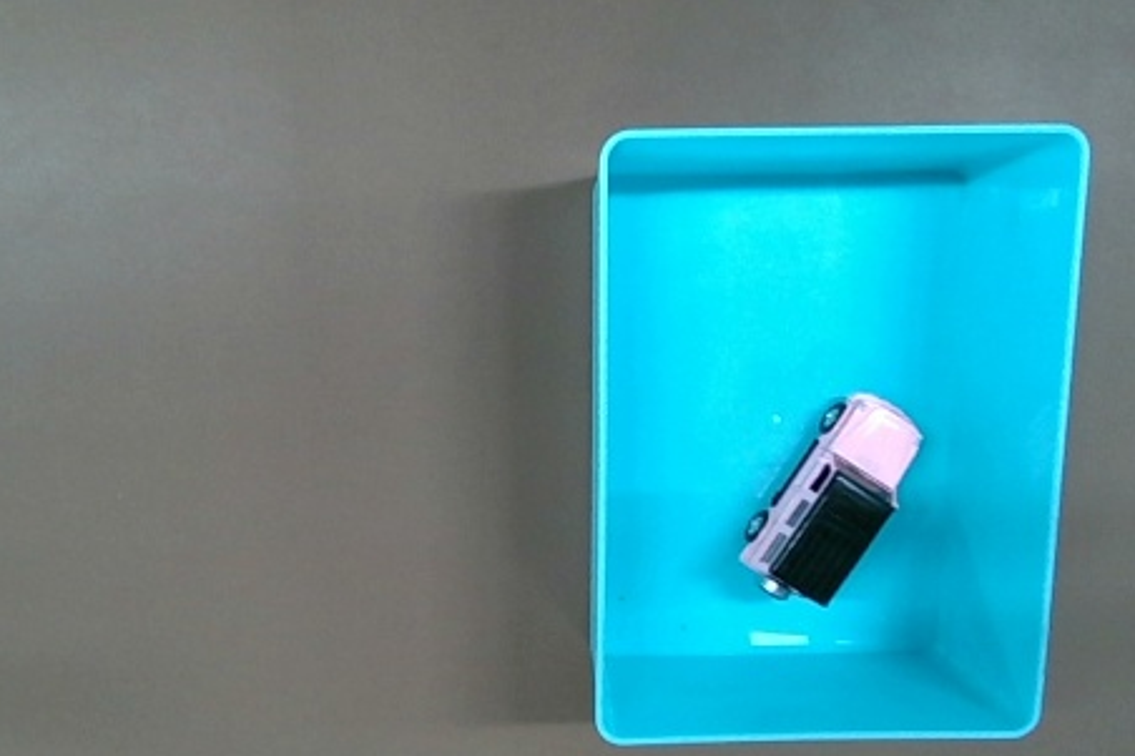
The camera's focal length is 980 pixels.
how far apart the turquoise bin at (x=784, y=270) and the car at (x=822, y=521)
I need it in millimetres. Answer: approximately 146 mm
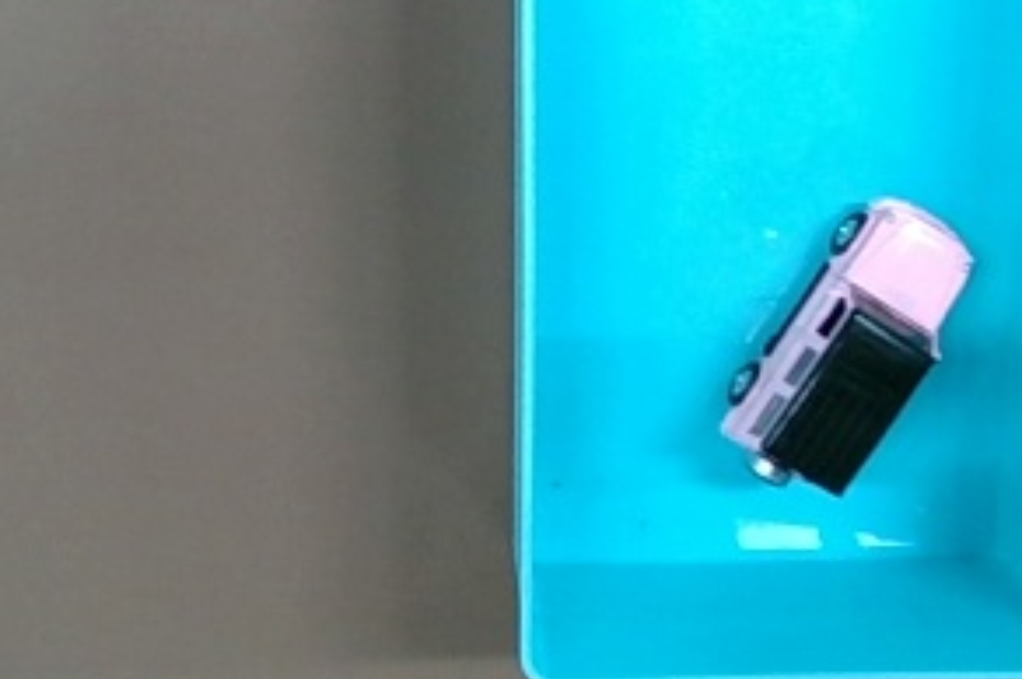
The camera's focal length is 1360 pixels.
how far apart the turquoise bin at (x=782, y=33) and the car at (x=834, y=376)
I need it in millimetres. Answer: approximately 143 mm
